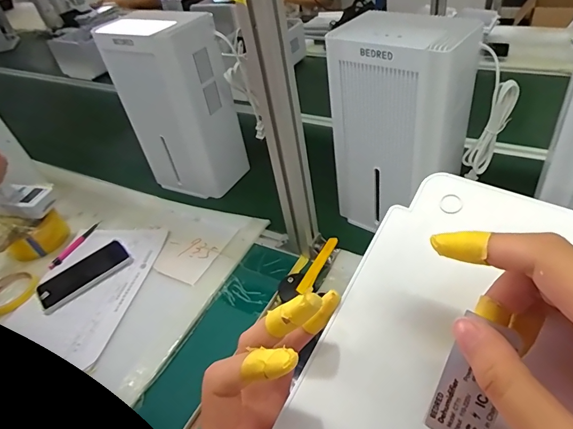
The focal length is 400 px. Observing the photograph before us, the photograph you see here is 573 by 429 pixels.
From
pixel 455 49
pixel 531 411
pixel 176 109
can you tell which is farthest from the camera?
pixel 176 109

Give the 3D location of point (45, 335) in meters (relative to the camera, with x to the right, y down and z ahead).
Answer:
(-0.393, 0.198, 0.684)

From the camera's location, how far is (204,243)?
0.781 metres

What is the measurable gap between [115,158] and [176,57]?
48.3cm

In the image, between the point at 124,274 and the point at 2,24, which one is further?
the point at 2,24

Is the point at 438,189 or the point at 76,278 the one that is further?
the point at 76,278

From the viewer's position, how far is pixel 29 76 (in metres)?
1.798

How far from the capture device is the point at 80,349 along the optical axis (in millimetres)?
649

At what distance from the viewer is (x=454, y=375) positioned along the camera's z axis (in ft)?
0.530

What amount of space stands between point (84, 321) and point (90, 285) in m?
0.081

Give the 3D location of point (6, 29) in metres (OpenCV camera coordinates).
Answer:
(-1.459, -0.970, 2.199)

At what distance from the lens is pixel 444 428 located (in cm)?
16.3

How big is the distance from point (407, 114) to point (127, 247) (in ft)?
1.901

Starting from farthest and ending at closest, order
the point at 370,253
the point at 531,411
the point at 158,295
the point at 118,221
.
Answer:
the point at 118,221
the point at 158,295
the point at 370,253
the point at 531,411

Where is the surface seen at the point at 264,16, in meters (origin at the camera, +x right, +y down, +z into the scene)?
(-0.024, -0.224, 0.450)

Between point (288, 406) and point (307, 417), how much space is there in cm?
1.0

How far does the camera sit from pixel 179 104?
0.792 meters

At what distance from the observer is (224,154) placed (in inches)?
35.31

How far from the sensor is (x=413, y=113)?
546 millimetres

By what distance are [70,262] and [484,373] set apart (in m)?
0.824

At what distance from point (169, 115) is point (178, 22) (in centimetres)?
17.7

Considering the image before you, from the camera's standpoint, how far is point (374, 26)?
56.1 centimetres

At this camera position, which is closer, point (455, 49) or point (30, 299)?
point (455, 49)
